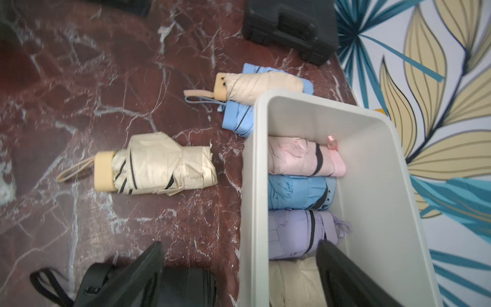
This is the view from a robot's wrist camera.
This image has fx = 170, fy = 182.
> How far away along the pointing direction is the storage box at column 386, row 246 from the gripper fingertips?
Still 3.7 in.
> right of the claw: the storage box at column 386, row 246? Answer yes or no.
yes
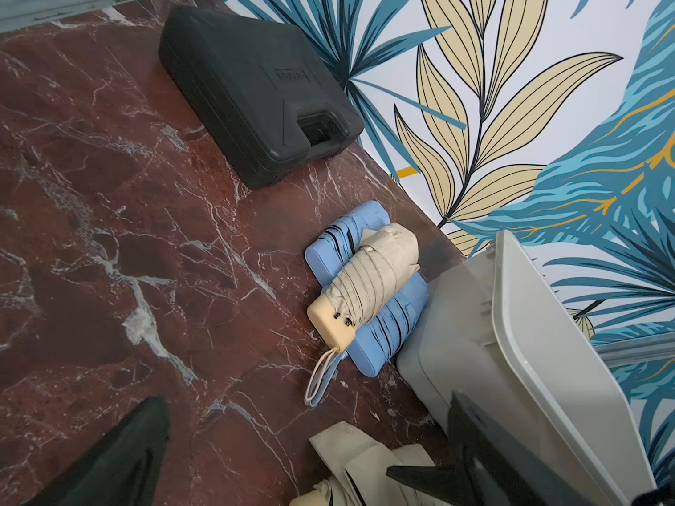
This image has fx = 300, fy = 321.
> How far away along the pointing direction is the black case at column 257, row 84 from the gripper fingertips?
Still 11.9 in.
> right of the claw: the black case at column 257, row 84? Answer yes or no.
no
